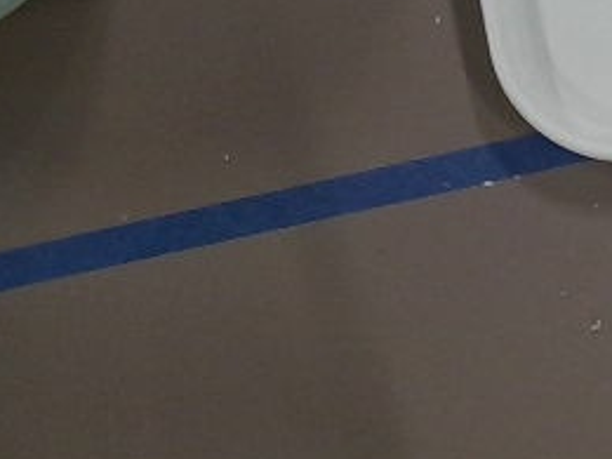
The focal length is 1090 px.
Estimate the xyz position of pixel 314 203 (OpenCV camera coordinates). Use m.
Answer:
(0.002, -0.007, 0.284)

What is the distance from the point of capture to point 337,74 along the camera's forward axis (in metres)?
0.288

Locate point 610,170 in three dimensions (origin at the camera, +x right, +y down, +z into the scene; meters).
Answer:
(0.078, -0.015, 0.272)

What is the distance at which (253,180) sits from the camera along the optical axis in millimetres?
288

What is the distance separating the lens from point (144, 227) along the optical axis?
0.954 feet

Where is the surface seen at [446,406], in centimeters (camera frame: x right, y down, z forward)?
(3.5, 4.4, 27.1)

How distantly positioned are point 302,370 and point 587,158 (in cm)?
9.0

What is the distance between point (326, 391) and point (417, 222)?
49 millimetres

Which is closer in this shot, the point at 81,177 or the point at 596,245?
the point at 596,245

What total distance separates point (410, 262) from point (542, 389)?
0.046 metres

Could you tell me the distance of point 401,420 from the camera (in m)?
0.273

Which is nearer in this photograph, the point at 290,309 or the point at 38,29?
the point at 290,309

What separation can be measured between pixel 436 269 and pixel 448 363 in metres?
0.024

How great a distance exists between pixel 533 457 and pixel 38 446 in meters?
0.124

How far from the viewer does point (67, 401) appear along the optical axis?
0.289m

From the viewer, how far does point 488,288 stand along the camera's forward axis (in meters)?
0.273

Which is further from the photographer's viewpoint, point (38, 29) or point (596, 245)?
point (38, 29)

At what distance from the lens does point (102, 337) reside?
0.949ft

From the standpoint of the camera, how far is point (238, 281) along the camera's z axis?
285 millimetres

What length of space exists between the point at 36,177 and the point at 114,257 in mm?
30

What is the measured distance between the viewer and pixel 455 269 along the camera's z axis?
0.904 ft
